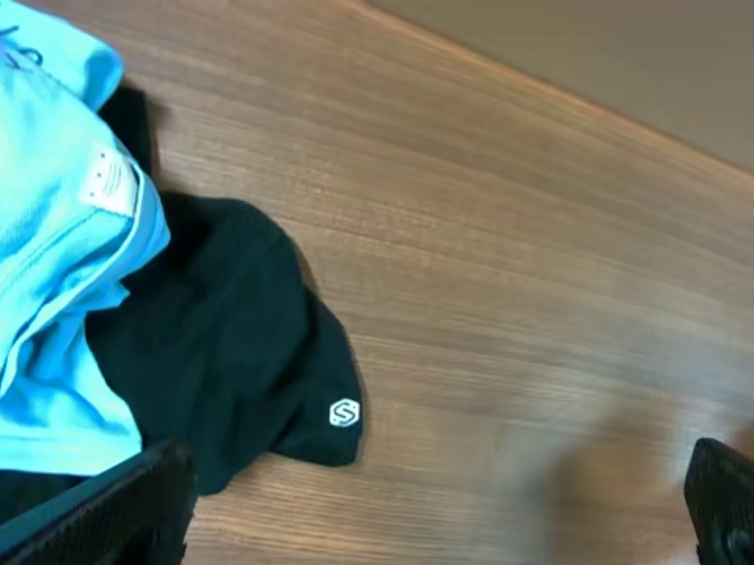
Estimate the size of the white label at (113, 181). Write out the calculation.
Physical size ≈ 2.7 cm
Edge pixels: (104, 210), (122, 154)
Size in pixels = √((122 - 104)² + (210 - 154)²) = 59 px
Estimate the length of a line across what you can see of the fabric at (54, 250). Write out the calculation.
Physical size ≈ 18.0 cm
Edge pixels: (54, 80), (54, 471)
Size in pixels = 471 - 80 = 391 px
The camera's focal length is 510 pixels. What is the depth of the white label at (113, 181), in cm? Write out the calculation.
Distance from the camera = focal length × physical size / size in pixels = 510 × 2.7 / 59 = 23.3 cm
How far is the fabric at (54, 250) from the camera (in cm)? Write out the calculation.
Distance from the camera = focal length × physical size / size in pixels = 510 × 18.0 / 391 = 23.5 cm
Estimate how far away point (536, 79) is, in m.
0.431
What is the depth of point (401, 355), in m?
0.352
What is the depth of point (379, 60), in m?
0.384
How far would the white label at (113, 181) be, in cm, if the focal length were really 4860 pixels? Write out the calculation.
Distance from the camera = focal length × physical size / size in pixels = 4860 × 2.7 / 59 = 222.4 cm
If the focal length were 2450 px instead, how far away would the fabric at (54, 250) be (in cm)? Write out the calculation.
Distance from the camera = focal length × physical size / size in pixels = 2450 × 18.0 / 391 = 112.8 cm
